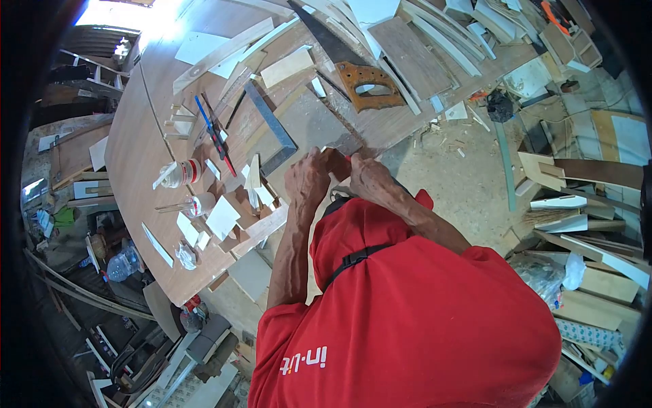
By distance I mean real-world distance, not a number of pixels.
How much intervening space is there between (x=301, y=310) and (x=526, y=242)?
6.067 feet

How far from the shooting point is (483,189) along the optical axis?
1153 millimetres

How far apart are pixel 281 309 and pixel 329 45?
58.2cm

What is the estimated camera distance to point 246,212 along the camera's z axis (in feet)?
1.839

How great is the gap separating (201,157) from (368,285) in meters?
0.626

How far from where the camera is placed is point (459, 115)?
3.186 feet

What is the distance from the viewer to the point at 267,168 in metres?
0.503

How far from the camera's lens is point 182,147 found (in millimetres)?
564

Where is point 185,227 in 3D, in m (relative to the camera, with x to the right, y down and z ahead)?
(-0.536, 0.057, 0.596)

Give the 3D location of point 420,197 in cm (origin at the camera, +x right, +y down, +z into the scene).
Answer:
(22.7, -3.6, 53.6)

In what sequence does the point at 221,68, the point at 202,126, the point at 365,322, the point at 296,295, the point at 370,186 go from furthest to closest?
1. the point at 202,126
2. the point at 221,68
3. the point at 370,186
4. the point at 296,295
5. the point at 365,322

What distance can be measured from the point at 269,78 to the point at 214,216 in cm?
41.3

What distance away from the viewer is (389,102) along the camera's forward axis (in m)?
0.404

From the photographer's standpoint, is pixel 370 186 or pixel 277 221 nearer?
pixel 370 186

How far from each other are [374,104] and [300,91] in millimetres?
178

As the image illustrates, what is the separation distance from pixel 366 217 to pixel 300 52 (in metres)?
0.443

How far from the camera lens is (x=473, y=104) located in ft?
3.196

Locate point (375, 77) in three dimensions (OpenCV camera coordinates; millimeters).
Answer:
(86, -299, 395)

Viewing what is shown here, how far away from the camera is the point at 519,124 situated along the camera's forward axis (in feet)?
3.085

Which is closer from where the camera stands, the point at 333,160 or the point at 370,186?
the point at 370,186

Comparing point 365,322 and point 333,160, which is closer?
point 365,322

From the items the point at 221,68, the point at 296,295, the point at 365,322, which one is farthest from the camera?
the point at 221,68

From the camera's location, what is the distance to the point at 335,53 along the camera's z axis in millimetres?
393
